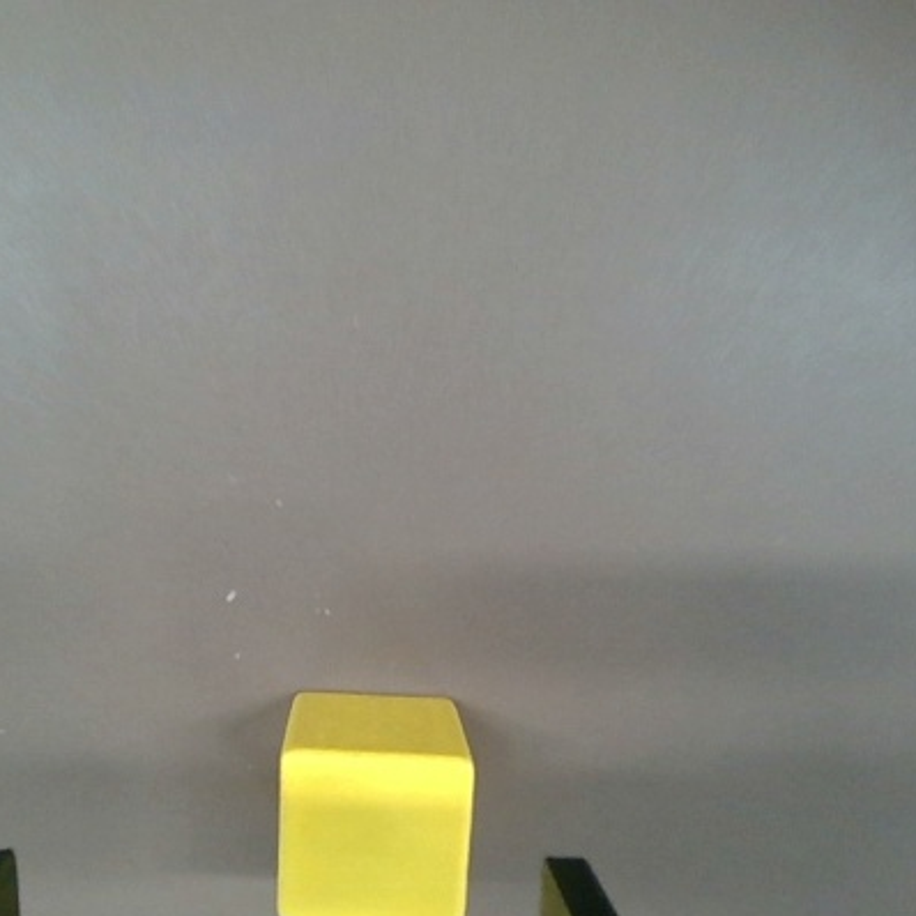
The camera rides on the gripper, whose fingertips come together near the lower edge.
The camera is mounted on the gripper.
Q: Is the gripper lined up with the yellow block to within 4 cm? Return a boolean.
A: True
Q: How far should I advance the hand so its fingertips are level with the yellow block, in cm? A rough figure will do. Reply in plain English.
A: Approx. 6 cm.
